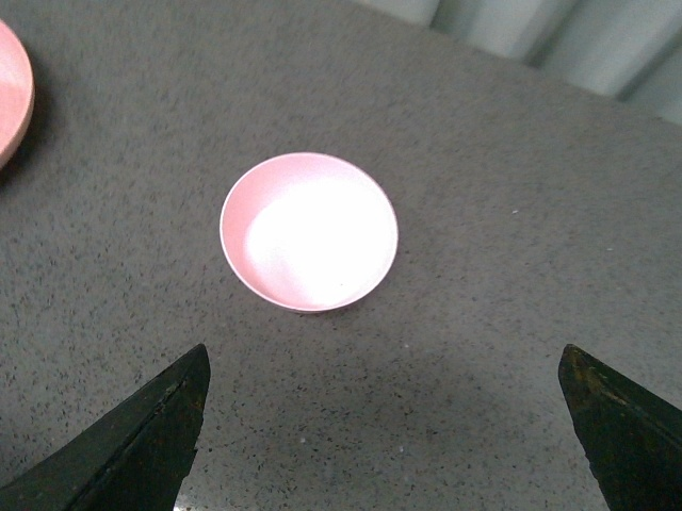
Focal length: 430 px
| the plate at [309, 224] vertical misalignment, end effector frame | Down: 7 cm |
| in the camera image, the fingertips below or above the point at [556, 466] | Above |
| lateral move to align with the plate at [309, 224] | Left: 3 cm |
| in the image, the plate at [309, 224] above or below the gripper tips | Above |
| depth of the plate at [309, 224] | 34 cm |
